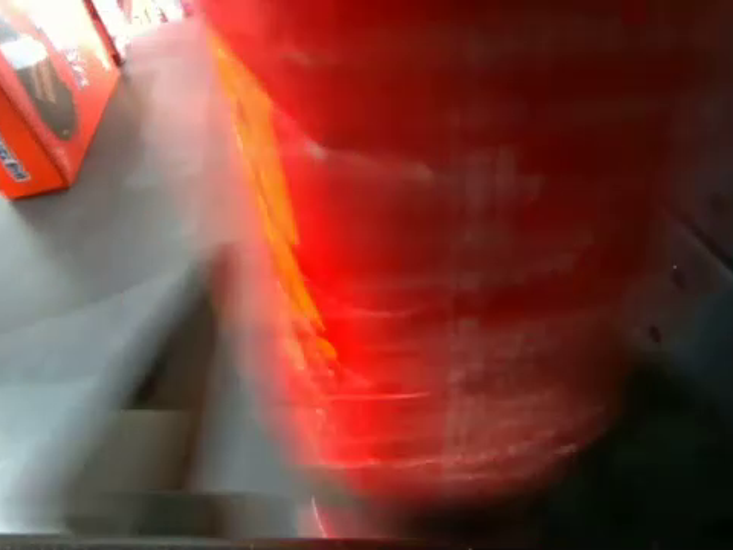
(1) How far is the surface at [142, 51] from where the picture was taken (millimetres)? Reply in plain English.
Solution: Roughly 467 mm from the viewpoint.
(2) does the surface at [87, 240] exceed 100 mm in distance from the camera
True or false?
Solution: True
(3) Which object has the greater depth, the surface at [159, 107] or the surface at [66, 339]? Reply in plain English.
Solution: The surface at [159, 107] lies farther out.
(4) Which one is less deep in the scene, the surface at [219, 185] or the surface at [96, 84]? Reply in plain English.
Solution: It looks like the surface at [219, 185] is nearer.
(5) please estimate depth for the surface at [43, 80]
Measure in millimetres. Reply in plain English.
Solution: Approximately 292 mm.
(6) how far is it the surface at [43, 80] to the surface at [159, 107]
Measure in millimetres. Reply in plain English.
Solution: That's roughly 96 mm.
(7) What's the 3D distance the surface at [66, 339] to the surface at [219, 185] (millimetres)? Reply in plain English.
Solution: Estimated: 121 mm.
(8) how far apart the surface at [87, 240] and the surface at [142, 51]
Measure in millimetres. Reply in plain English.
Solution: Somewhere around 279 mm.
